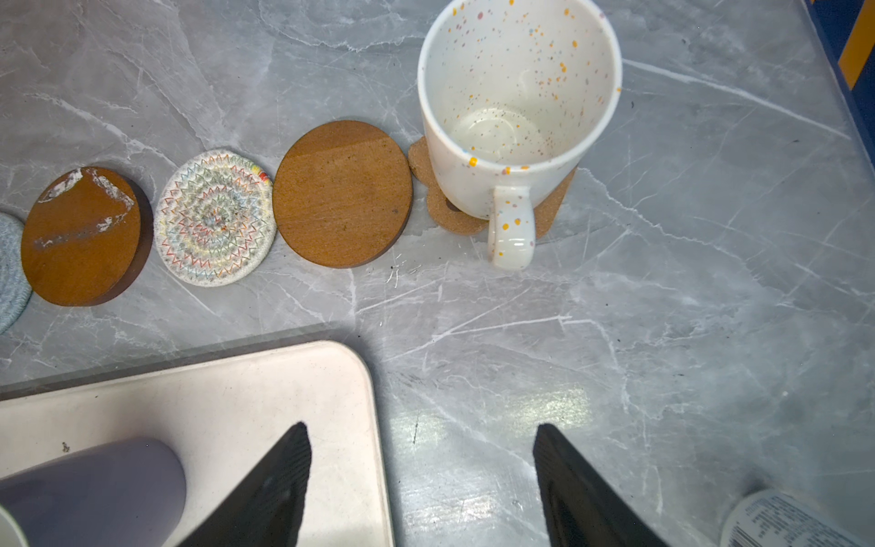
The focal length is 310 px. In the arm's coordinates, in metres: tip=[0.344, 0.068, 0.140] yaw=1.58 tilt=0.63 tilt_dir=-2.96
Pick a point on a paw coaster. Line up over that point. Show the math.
Paw coaster: at (454, 217)
Spot straight below the gripper: (445, 367)
Offset right in the picture ≈ 0.007 m
Offset up in the picture ≈ 0.102 m
Picture right, in the arm's axes = (cos(yaw), sin(yaw)) = (cos(1.58), sin(1.58)) = (-0.009, 1.000)
Picture up, in the arm's axes = (-sin(yaw), cos(yaw)) = (-1.000, -0.009)
Move = offset right × picture right + offset up × picture up = 0.007 × (-0.009, 1.000) + 0.102 × (-1.000, -0.009) = (-0.102, 0.006) m
Target = tip + move = (0.344, 0.068) + (-0.102, 0.006) = (0.242, 0.074) m
Distance to move = √((-0.102)² + 0.006²) = 0.102 m
Lined up before the move (within 0.02 m)? 0.102 ≥ 0.02, so no
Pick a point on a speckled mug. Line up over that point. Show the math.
Speckled mug: at (518, 95)
Spot straight below the gripper: (445, 367)
Offset right in the picture ≈ 0.053 m
Offset up in the picture ≈ 0.174 m
Picture right, in the arm's axes = (cos(yaw), sin(yaw)) = (cos(1.58), sin(1.58)) = (-0.009, 1.000)
Picture up, in the arm's axes = (-sin(yaw), cos(yaw)) = (-1.000, -0.009)
Move = offset right × picture right + offset up × picture up = 0.053 × (-0.009, 1.000) + 0.174 × (-1.000, -0.009) = (-0.174, 0.051) m
Target = tip + move = (0.344, 0.068) + (-0.174, 0.051) = (0.170, 0.119) m
Distance to move = √((-0.174)² + 0.051²) = 0.181 m
Lined up before the move (within 0.02 m)? 0.181 ≥ 0.02, so no
